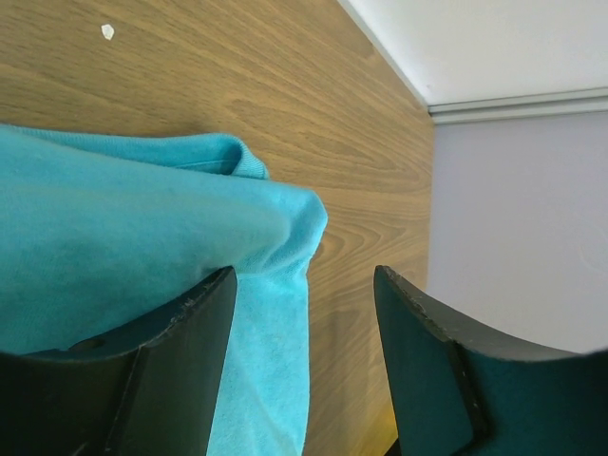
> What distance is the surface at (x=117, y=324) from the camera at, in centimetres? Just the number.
10.8
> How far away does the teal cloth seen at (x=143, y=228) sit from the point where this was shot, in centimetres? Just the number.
11.2
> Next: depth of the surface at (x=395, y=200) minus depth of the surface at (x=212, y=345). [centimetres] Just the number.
30.7
